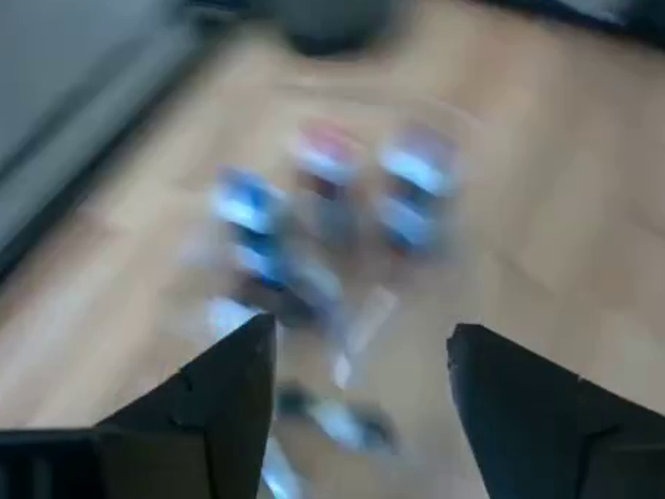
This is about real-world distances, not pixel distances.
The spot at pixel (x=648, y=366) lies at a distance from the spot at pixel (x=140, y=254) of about 37.9cm.
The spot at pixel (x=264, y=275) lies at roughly 32.8cm from the camera.
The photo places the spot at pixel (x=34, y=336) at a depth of 34.7cm.
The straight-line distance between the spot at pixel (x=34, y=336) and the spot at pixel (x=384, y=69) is 38.7cm.
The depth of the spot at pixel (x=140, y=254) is 37.7cm.
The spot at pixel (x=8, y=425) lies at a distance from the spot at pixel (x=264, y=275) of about 20.4cm.
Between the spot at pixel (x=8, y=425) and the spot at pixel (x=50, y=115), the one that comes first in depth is the spot at pixel (x=8, y=425).
